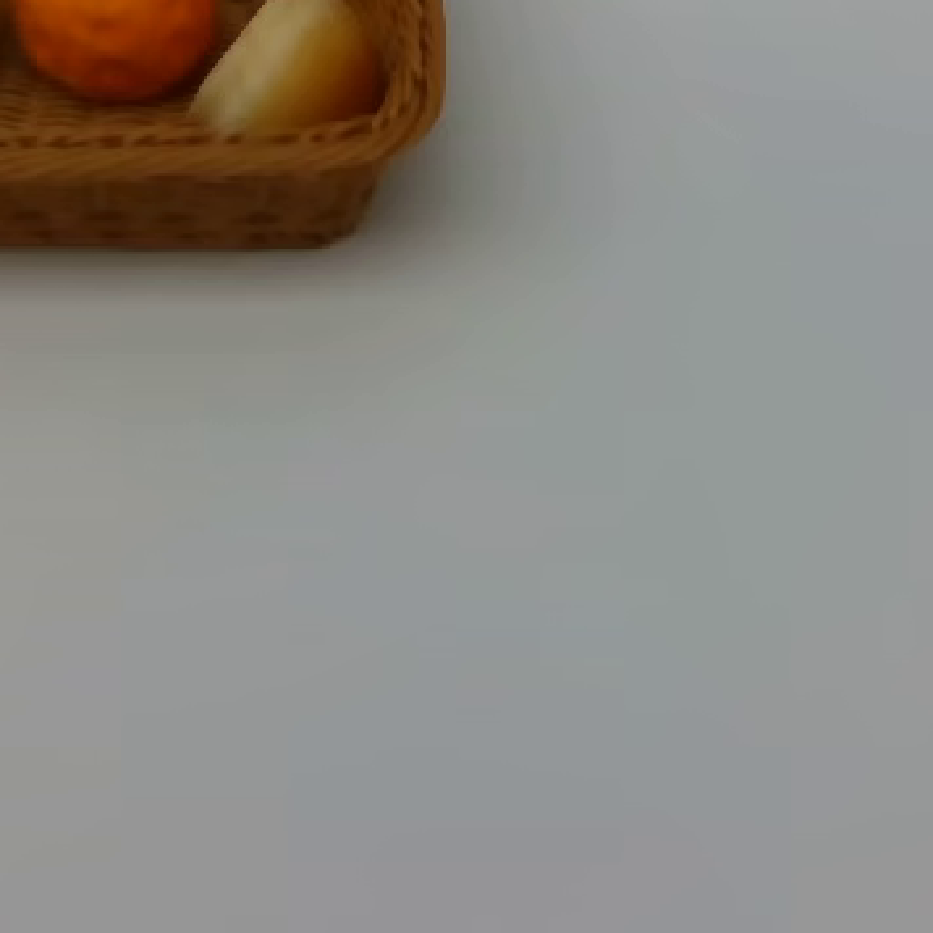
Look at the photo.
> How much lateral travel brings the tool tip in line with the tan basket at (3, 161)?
left 13.8 cm
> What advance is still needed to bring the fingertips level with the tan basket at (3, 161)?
about 36.6 cm
